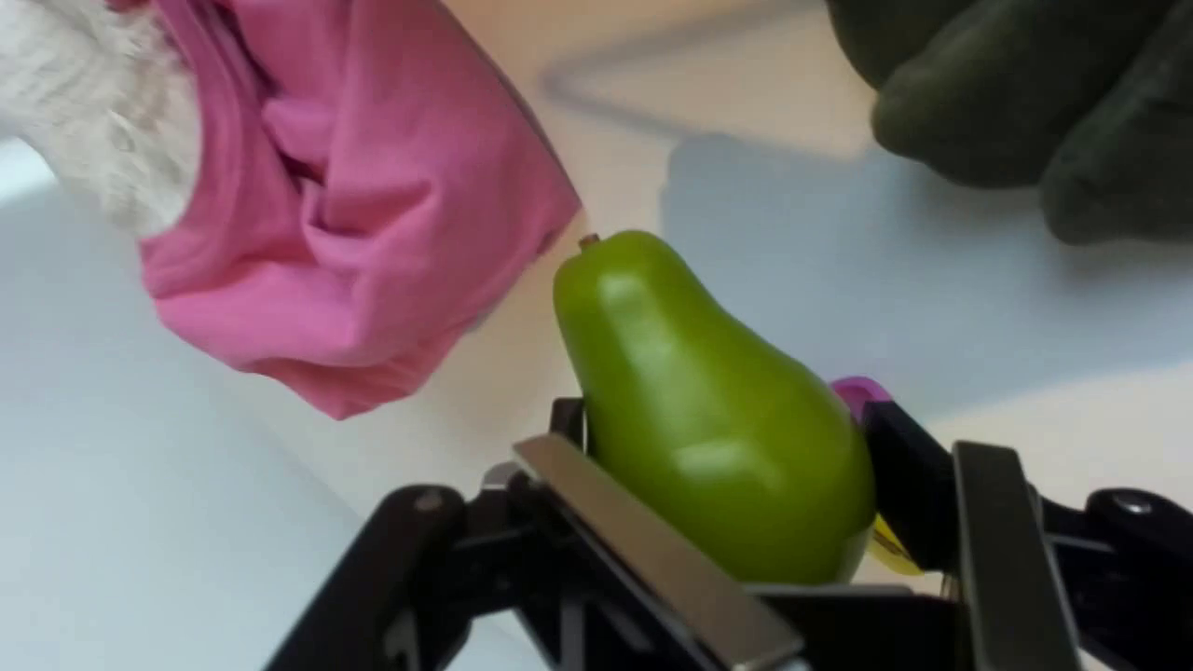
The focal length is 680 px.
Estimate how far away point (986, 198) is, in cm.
19.6
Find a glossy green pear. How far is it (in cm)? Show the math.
Location: (670, 354)
Edges: (553, 284), (861, 554)
Size in pixels = √((861 - 553)² + (554 - 284)²) = 410 px
Actual size ≈ 8.9 cm
Depth = focal length × actual size / size in pixels = 680 × 8.9 / 410 = 14.8 cm
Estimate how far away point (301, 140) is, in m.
0.247
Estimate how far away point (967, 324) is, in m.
0.219
